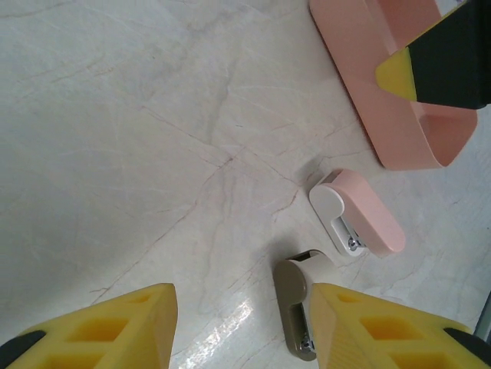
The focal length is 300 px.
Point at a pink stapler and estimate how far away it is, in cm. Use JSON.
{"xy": [358, 223], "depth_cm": 19.6}
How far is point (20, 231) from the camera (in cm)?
12.3
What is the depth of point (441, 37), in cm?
16.7
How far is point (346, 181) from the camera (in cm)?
19.7
